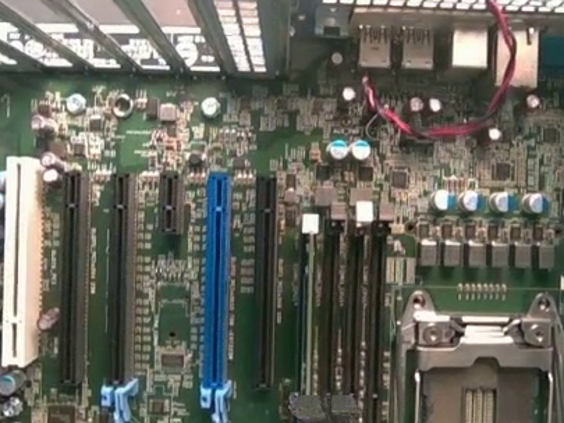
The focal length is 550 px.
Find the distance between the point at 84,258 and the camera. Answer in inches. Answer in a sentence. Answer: Its depth is about 9.3 inches.
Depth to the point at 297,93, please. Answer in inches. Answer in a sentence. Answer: I'd say 9.5 inches.
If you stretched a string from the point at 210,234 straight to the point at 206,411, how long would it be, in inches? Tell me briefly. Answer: Just about 3.1 inches.
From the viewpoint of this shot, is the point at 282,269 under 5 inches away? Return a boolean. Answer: false
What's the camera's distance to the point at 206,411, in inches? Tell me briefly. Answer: Estimated at 9.5 inches.
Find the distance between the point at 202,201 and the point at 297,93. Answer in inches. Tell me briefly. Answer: ~2.5 inches
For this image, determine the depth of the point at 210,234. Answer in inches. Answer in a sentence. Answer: Its depth is about 9.1 inches.
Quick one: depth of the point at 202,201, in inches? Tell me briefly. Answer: Around 9.5 inches.
